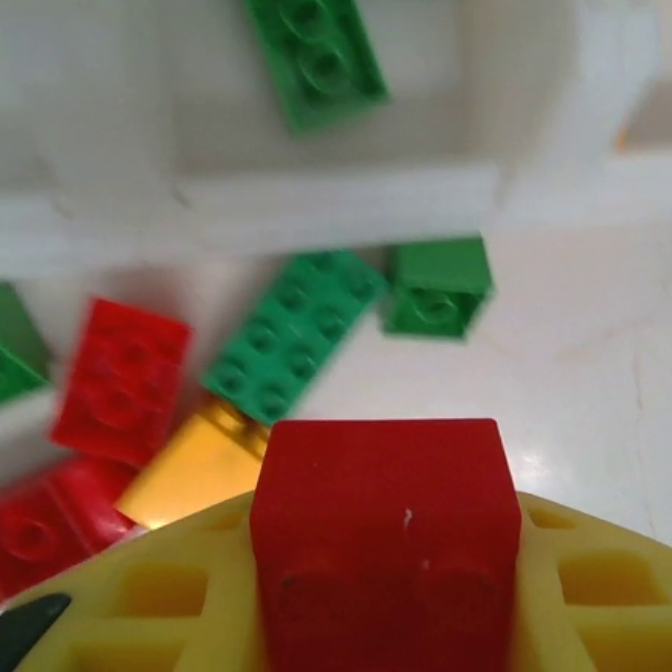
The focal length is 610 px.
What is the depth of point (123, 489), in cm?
19.5
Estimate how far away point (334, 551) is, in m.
0.072
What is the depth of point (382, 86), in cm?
18.5
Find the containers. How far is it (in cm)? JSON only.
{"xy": [563, 165], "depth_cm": 18.0}
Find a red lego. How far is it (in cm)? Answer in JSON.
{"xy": [386, 526], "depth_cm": 7.1}
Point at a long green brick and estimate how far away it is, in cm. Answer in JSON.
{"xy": [305, 26], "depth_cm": 18.0}
